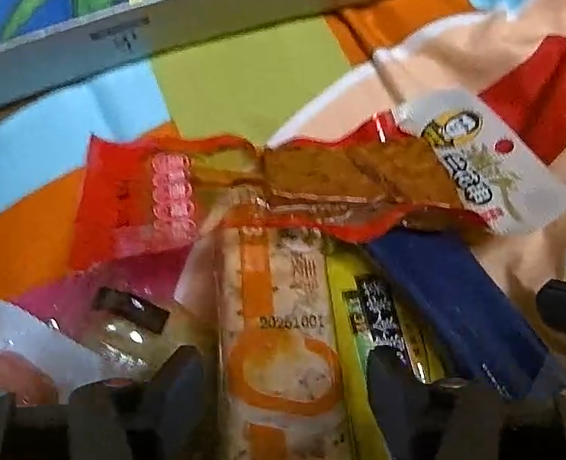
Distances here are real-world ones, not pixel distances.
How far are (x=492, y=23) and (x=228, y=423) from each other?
0.20 meters

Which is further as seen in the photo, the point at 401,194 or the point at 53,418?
the point at 401,194

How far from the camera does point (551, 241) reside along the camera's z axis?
20.5 centimetres

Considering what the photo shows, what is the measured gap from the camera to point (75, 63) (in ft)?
0.70

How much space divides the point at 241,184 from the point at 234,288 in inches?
1.55

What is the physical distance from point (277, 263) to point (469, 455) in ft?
0.37

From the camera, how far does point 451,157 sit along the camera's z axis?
20.8cm

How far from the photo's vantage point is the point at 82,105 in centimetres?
22.6

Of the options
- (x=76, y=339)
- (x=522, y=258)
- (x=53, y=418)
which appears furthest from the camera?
(x=522, y=258)

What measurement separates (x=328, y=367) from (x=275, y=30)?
0.15 m

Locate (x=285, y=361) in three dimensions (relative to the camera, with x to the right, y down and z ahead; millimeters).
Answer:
(1, 37, 160)

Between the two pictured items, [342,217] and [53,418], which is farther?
[342,217]

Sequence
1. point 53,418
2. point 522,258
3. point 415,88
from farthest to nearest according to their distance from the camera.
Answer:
point 415,88 → point 522,258 → point 53,418

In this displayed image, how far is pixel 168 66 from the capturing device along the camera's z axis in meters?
0.23

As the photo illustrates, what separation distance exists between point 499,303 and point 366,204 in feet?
0.19

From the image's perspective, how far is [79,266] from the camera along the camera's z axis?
0.593ft

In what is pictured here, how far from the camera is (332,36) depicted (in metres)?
0.24

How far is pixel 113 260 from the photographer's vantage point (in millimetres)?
197

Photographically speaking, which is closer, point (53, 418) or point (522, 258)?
point (53, 418)

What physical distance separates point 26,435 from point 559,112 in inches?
8.74

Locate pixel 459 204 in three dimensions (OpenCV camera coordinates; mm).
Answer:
(60, -9, 187)

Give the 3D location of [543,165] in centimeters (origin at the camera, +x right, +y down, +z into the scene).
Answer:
(9.5, -2.4, 19.3)

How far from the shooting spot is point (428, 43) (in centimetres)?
23.6
